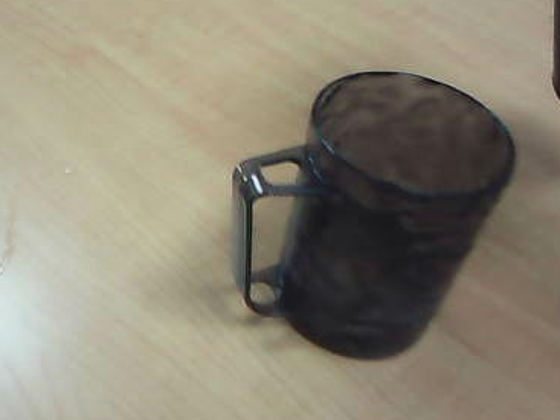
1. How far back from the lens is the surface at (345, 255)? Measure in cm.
26.4 centimetres.
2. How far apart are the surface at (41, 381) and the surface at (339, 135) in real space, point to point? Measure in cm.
15.9 centimetres.
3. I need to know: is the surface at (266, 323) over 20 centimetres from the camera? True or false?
True.
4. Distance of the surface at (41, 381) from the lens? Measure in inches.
10.4 inches.
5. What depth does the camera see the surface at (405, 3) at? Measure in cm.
55.4 centimetres.
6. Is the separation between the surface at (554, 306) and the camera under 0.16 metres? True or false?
False.
